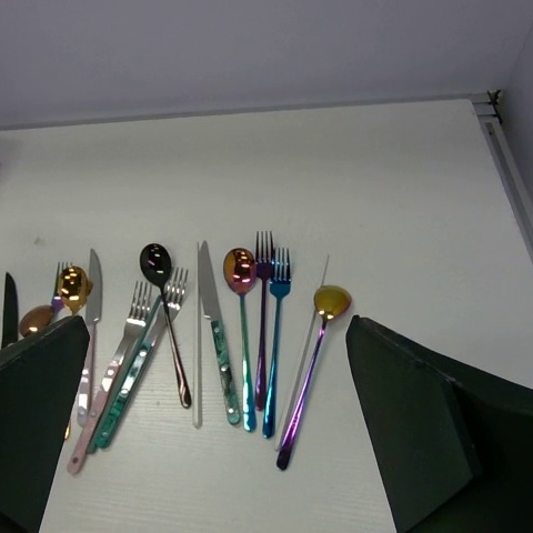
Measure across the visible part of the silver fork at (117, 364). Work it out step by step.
Physical size: about 21.9 cm
Endpoints: (78, 472), (148, 283)
Size in pixels = sqrt((148 - 78)^2 + (472 - 283)^2) = 202 px
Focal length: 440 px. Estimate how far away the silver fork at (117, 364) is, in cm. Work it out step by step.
Depth = focal length * physical size / size in pixels = 440 * 21.9 / 202 = 47.7 cm
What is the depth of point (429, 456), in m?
0.09
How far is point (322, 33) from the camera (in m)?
0.62
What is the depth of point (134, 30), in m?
0.64
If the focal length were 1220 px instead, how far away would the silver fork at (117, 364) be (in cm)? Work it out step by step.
Depth = focal length * physical size / size in pixels = 1220 * 21.9 / 202 = 132.3 cm
